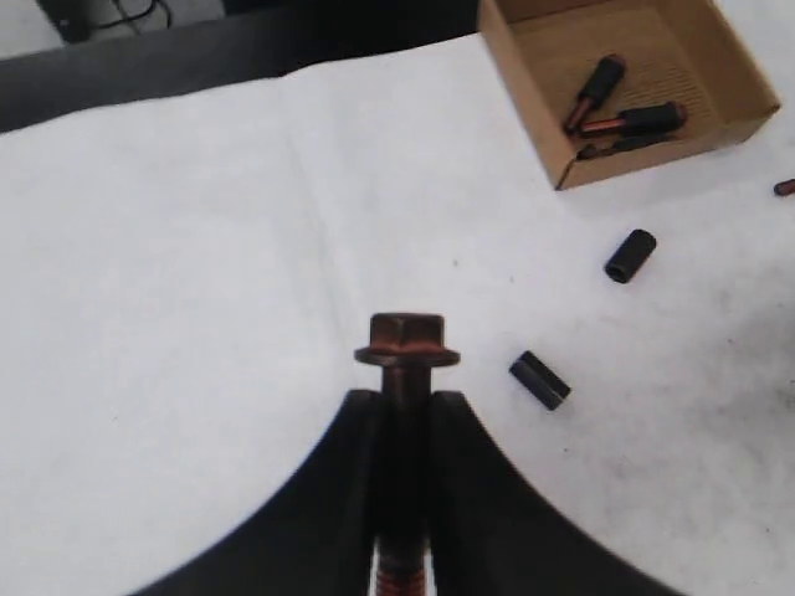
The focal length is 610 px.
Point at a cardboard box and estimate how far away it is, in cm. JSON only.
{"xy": [621, 37], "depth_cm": 47.2}
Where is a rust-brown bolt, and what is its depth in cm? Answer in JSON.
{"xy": [406, 349], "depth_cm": 11.7}
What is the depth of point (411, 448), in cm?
11.3
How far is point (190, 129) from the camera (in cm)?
42.9
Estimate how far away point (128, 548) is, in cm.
32.7
